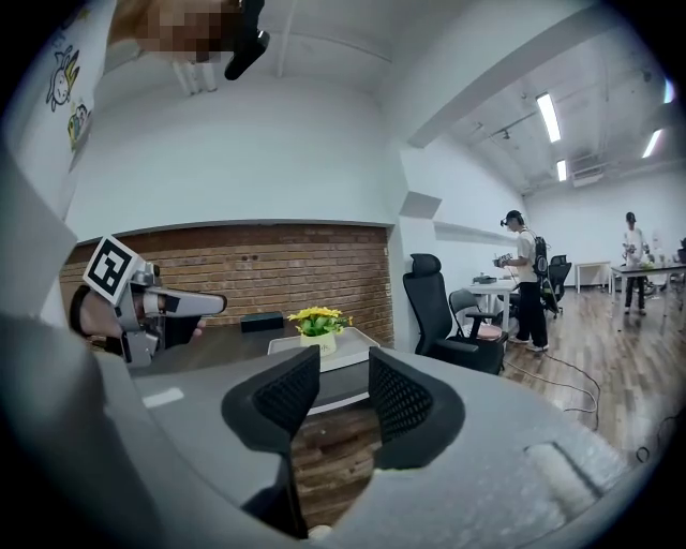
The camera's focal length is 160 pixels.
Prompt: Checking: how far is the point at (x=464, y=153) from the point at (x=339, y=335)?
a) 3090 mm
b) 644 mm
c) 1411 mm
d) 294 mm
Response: a

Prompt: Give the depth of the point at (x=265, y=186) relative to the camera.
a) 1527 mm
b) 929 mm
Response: b

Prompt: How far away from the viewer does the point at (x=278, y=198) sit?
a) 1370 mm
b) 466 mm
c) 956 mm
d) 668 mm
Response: c

